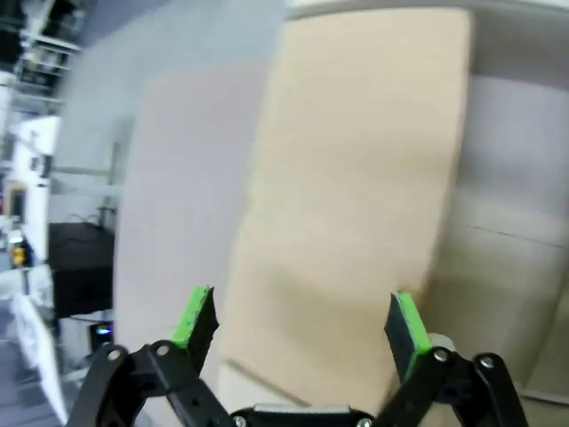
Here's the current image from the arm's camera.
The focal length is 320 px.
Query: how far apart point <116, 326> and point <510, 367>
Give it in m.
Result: 0.597 m.
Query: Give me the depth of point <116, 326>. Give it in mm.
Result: 521 mm.
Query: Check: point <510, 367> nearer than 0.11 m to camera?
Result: No.
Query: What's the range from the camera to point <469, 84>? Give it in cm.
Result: 21.4 cm.
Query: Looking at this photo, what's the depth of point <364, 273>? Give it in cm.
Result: 15.2 cm.
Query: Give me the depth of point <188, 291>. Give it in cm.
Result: 39.7 cm.
